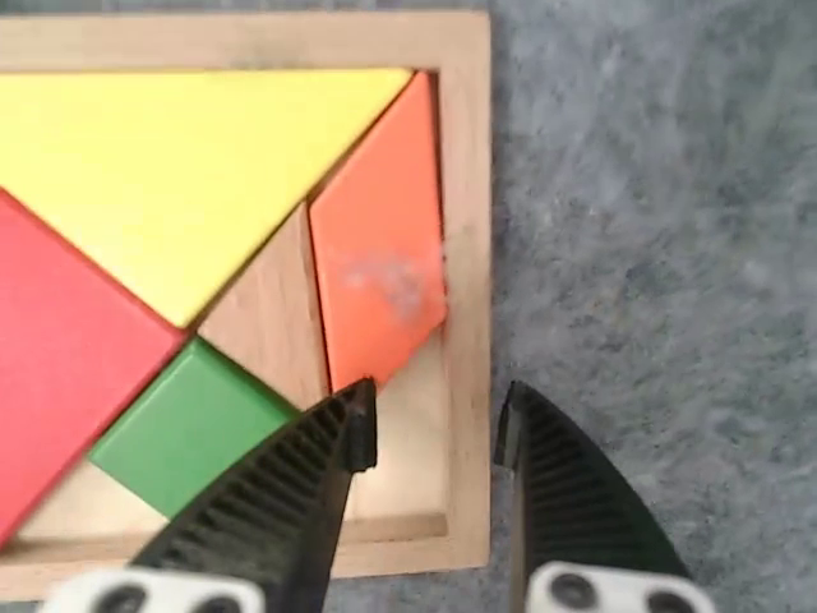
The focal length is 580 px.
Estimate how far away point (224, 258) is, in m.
0.12
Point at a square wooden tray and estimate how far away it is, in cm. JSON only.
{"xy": [418, 511], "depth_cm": 14.2}
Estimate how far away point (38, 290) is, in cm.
11.8
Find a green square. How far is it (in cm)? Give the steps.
Position in the image: (206, 411)
Edge pixels: (134, 491), (247, 373)
Span in the image = sqrt((247 - 134)**2 + (491 - 373)**2) = 163 px
Real span ~ 3.6 cm
Depth = focal length * real span / span in the image = 580 * 3.6 / 163 = 12.8 cm
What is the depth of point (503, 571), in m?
0.14
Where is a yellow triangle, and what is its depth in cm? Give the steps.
Position in the image: (166, 173)
Edge pixels: (204, 71), (207, 301)
Span in the image = sqrt((207 - 204)**2 + (301 - 71)**2) = 230 px
Real span ~ 4.5 cm
Depth = focal length * real span / span in the image = 580 * 4.5 / 230 = 11.3 cm
